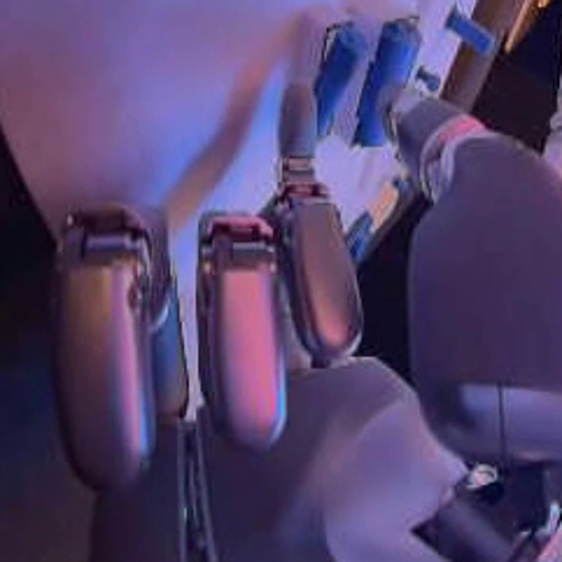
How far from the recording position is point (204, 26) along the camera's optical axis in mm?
87

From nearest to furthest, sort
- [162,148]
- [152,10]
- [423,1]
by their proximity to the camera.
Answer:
[152,10]
[162,148]
[423,1]

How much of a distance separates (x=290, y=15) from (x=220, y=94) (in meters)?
0.039

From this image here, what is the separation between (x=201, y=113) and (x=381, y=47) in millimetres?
89

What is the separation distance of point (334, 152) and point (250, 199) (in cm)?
7.2

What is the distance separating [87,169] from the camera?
0.296 ft

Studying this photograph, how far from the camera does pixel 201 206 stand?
0.465ft

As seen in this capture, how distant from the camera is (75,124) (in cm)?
7.9

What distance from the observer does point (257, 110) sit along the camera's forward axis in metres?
0.129

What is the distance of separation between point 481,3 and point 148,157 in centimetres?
37.3

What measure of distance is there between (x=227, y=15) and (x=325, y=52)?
4.6cm

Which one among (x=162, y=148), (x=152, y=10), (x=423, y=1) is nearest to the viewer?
(x=152, y=10)

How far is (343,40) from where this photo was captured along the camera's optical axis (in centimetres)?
10.9

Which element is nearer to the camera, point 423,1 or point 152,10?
point 152,10

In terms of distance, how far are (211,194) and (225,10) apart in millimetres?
67

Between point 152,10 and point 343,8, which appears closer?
point 152,10

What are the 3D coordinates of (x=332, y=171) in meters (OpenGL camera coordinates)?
(0.036, 0.063, -0.218)

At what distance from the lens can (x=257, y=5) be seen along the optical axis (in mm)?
94

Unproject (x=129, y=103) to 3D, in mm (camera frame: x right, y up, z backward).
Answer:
(-50, 41, -87)

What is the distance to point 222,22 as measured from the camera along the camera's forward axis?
0.295 ft

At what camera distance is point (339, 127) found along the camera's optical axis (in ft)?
0.525

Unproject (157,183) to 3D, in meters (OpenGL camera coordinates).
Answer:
(-0.048, 0.028, -0.115)
